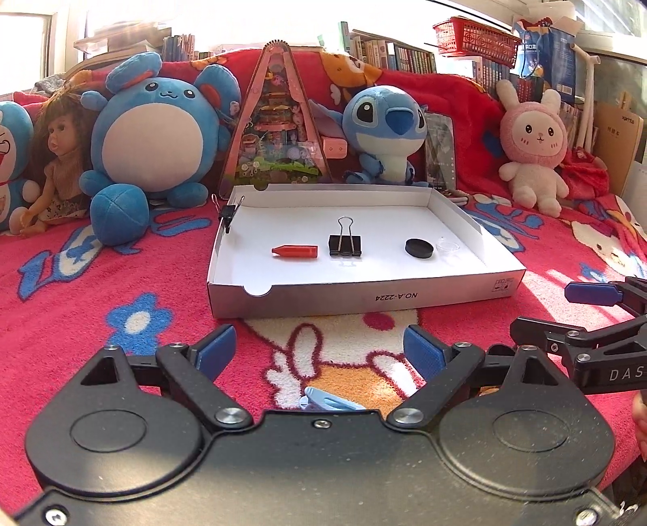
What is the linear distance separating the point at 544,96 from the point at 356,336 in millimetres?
713

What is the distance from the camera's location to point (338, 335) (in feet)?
0.728

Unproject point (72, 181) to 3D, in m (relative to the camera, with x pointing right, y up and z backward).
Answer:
(-0.394, 0.115, -0.346)

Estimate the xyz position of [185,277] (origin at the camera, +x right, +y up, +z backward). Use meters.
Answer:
(-0.129, -0.022, -0.266)

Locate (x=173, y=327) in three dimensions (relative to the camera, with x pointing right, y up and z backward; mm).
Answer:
(-116, -58, -212)

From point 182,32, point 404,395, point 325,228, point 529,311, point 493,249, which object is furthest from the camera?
point 182,32

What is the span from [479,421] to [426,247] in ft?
0.979

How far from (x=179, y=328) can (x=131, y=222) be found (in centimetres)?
16.6

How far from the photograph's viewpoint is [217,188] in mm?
444

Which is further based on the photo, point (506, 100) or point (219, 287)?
point (506, 100)

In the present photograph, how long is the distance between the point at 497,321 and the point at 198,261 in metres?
0.300

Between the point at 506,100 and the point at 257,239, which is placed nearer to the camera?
the point at 257,239

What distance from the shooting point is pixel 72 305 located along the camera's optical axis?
0.210 metres

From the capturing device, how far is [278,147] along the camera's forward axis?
17.23 inches

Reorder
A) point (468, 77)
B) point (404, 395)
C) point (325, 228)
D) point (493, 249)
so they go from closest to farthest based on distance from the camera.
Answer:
point (404, 395) → point (493, 249) → point (325, 228) → point (468, 77)

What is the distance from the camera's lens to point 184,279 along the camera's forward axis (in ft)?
0.867

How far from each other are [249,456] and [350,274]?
0.813 ft

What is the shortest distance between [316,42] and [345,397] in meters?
0.749

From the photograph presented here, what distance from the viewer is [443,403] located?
0.063 m

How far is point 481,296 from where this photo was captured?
0.261 metres

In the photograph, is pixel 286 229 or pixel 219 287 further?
pixel 286 229

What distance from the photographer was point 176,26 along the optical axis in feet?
1.402

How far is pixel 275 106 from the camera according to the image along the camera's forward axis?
1.344 feet
